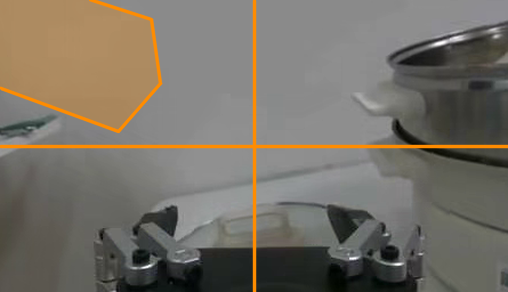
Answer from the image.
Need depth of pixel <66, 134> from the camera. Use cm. 73
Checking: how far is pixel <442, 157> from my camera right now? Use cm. 31
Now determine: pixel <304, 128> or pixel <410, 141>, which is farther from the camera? pixel <304, 128>
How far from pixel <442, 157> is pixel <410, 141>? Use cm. 4
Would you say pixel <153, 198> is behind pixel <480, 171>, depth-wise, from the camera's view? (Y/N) Y
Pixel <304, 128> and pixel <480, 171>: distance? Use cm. 43
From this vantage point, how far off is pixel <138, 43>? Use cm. 67
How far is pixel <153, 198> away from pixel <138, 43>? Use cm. 31
